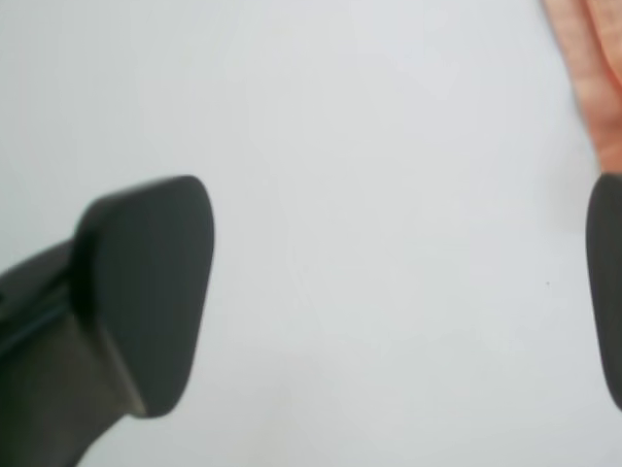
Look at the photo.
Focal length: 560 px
Between the spot at pixel (x=63, y=463) and the spot at pixel (x=115, y=60), the one that lies farther from the camera is the spot at pixel (x=115, y=60).
The camera sees the spot at pixel (x=317, y=27) at a depth of 13 inches.
In terms of distance to the camera, between the spot at pixel (x=520, y=199) and the spot at pixel (x=518, y=395) the larger belongs to the spot at pixel (x=520, y=199).
The camera's distance to the spot at pixel (x=413, y=139) comes out to 10 inches.
The range from the camera to the spot at pixel (x=498, y=310) is 8 inches.
